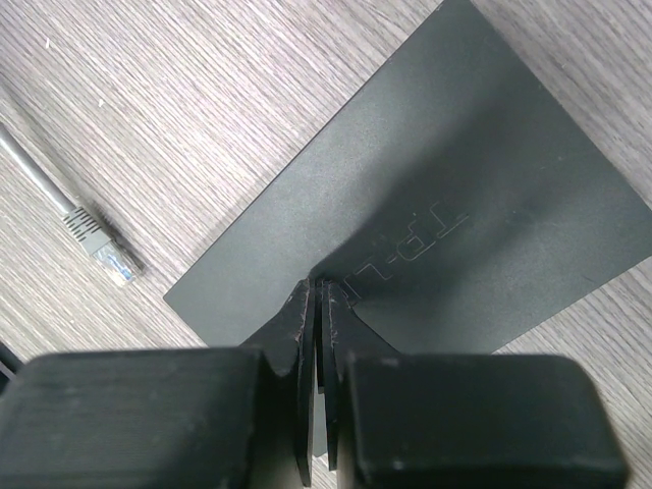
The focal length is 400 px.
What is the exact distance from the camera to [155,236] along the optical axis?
19.4 centimetres

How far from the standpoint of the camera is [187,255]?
192mm

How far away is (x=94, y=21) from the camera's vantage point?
0.168 meters

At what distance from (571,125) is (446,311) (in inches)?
2.82

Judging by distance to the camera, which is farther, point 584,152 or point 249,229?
point 249,229

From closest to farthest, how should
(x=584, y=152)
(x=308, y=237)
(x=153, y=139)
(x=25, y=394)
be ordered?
(x=25, y=394), (x=584, y=152), (x=308, y=237), (x=153, y=139)

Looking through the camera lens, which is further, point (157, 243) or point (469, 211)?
point (157, 243)

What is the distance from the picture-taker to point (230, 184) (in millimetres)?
175

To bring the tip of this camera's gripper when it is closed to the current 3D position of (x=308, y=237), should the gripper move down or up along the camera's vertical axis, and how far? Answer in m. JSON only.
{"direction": "up", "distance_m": 0.020}

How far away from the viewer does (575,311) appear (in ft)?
0.506

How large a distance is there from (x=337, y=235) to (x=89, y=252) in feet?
0.453

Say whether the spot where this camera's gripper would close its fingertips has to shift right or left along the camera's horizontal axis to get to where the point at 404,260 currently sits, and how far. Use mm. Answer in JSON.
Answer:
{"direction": "right", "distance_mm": 30}

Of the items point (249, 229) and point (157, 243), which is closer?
point (249, 229)

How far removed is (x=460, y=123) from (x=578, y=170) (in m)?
0.038

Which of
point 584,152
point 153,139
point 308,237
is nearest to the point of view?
point 584,152

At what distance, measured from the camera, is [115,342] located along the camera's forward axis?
223 millimetres

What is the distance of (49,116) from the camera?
188mm

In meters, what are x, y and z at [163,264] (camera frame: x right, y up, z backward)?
(-0.082, -0.010, -0.198)

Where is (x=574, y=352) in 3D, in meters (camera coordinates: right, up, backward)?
(0.100, -0.044, -0.159)

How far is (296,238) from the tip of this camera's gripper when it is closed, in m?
0.022

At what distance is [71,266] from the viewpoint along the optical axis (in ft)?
0.701

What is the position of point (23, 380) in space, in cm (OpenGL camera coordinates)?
(-2.6, -1.2, -3.3)

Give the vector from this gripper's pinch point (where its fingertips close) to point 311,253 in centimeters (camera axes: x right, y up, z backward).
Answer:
(-0.3, 1.5, 0.1)

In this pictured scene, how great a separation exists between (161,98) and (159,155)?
2.5cm

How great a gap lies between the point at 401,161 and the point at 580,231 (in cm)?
6.1

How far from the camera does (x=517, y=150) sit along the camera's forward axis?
12.2cm

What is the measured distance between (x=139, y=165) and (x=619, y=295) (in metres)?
0.208
